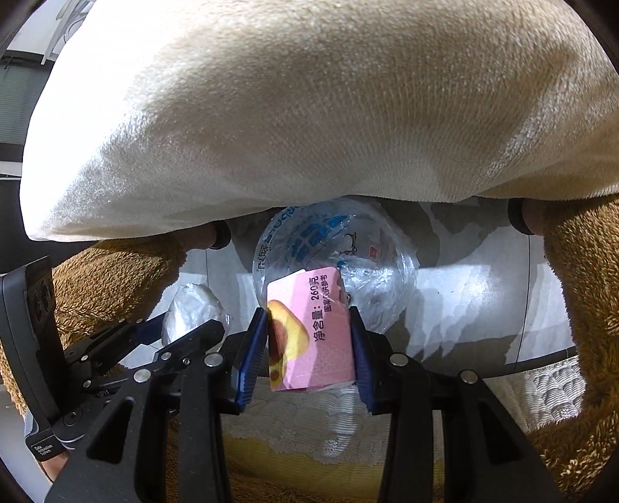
Given the point at <353, 359> and the point at <227, 308>, the farther one from the lens is the point at <227, 308>.
The depth at the point at <391, 384> is 0.068 m.
The point at <263, 222> lies at roughly 0.558 m from the camera.
From where the picture was taken, the point at <246, 323> is about 0.594 m away.
The point at <124, 283> lies at roughly 0.256 m from the camera.
From the viewpoint of this photo, the point at <134, 215> is 0.153 m away.
distance from the point at <263, 222> to the point at <391, 384> is roughly 0.520 m
